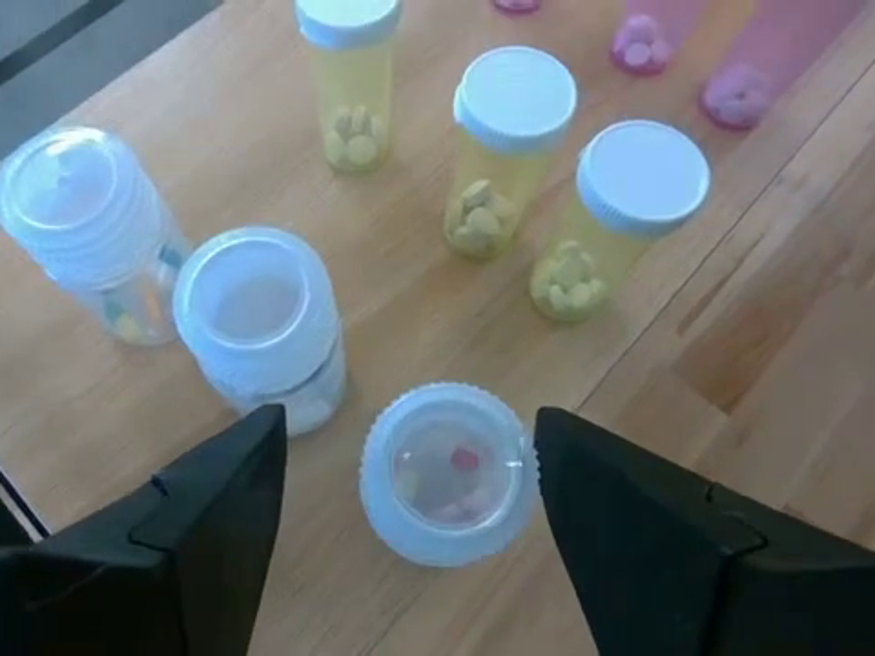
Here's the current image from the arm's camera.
Prompt: To drag a selection box from the center of the pale yellow bottle at [642, 172] to the center of the pink bottle at [658, 28] in top-origin pixel coordinates, would the y displacement be negative or positive?
A) negative
B) positive
Response: A

Prompt: Suppose a lens blur is added that grows stronger with distance from the camera. Which of the pink bottle at [658, 28] or the pale yellow bottle at [642, 172] would be less blurred?
A) the pink bottle
B) the pale yellow bottle
Response: B

Prompt: Which way should the camera turn, right or left, for the pale yellow bottle at [642, 172] to still be visible after whatever is at the centre of the current view has left the frame?
A) left
B) right
Response: B

Prompt: If a loop walks image rows from top to bottom, which of the pale yellow bottle at [642, 172] or the pink bottle at [658, 28] does it hit first?
A) the pink bottle
B) the pale yellow bottle
Response: A

Prompt: If one arm comes in from the left edge of the photo and another from the right, which arm is farther from the pink bottle at [658, 28], right or left?
A) left
B) right
Response: A

